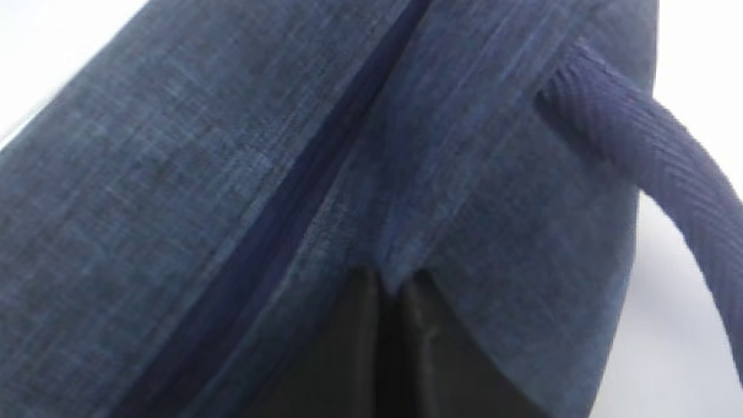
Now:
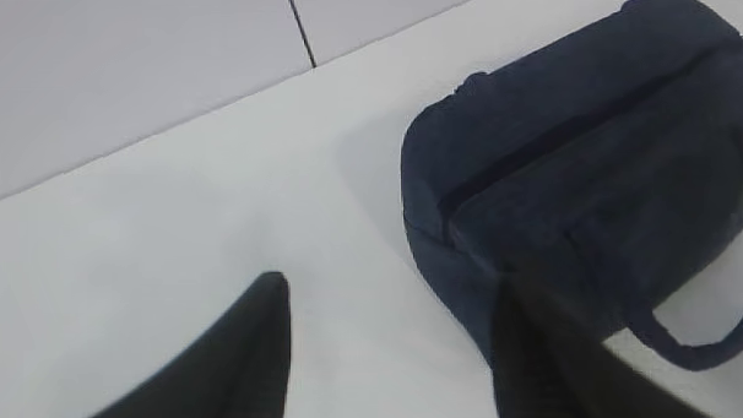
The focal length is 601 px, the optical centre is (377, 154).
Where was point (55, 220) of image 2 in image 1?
out of view
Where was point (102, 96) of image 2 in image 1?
out of view
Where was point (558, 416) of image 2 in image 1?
on the gripper
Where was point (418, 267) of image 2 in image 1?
out of view
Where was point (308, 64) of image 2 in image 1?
out of view
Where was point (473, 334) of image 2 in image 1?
out of view
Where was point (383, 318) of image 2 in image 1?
out of view
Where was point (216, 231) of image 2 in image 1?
out of view
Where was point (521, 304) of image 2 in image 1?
on the gripper
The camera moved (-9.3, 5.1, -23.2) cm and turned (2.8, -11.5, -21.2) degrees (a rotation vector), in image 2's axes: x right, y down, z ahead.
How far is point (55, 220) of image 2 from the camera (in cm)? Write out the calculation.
Same point in image 1: out of view, so can't triangulate
Depth by eye: about 56.8 cm
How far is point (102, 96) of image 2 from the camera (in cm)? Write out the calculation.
Same point in image 1: out of view, so can't triangulate
Depth by eye: about 55.5 cm
